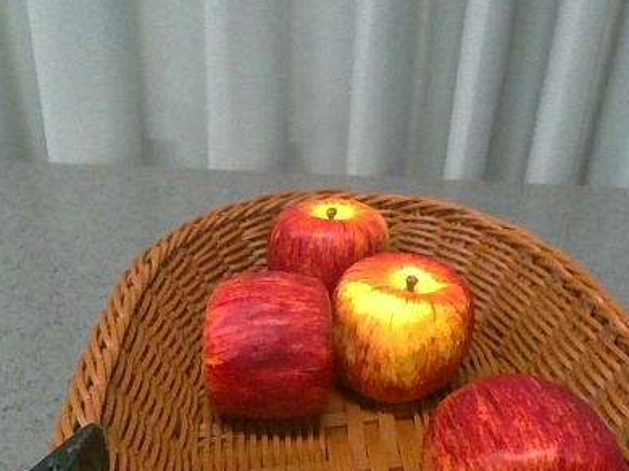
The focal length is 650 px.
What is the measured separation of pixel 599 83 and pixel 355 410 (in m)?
0.47

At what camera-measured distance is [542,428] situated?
198 millimetres

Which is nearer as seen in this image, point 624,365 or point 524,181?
point 624,365

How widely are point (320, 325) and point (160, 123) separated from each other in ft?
1.56

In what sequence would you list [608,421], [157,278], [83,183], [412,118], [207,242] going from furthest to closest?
[412,118]
[83,183]
[207,242]
[157,278]
[608,421]

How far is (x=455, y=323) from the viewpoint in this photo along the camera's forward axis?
293mm

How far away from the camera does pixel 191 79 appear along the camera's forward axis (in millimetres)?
660

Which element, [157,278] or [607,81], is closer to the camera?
[157,278]

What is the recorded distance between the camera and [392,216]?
41.7 centimetres

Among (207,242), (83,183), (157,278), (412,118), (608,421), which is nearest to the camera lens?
(608,421)

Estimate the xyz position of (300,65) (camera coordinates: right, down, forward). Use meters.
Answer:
(-0.014, -0.168, 0.660)

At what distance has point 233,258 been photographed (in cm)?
39.6

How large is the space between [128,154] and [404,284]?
0.46 metres

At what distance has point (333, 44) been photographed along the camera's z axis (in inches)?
25.39

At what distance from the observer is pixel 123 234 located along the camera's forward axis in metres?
0.52

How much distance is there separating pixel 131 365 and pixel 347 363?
0.322 feet

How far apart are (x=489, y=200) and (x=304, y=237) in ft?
1.07

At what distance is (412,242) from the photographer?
413 mm

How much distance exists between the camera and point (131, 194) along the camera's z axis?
0.60m

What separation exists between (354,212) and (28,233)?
29.6 centimetres

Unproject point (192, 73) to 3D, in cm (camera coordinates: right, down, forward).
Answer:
(-12.1, -16.0, 65.5)

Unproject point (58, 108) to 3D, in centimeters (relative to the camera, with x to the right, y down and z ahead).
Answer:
(-25.4, -12.5, 64.8)

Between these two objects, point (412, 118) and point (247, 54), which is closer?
point (247, 54)
